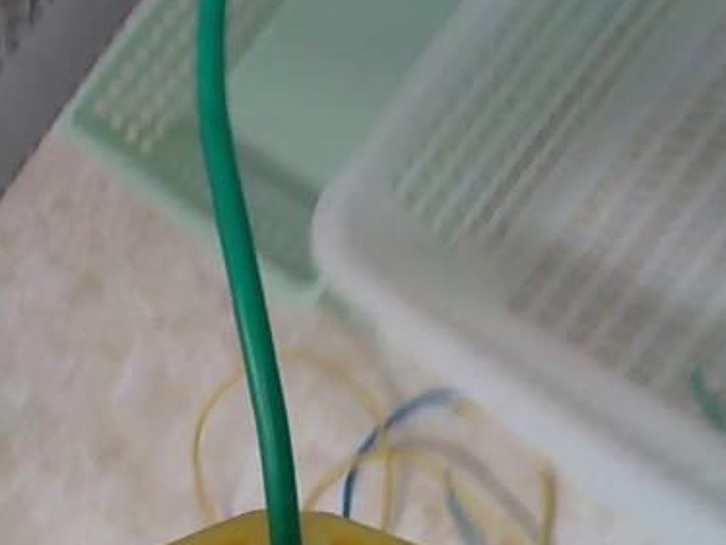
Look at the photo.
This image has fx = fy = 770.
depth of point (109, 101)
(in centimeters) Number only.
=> 48.4
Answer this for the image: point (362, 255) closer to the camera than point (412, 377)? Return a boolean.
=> True
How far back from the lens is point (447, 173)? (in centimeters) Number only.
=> 33.8
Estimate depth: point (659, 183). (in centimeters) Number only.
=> 36.1
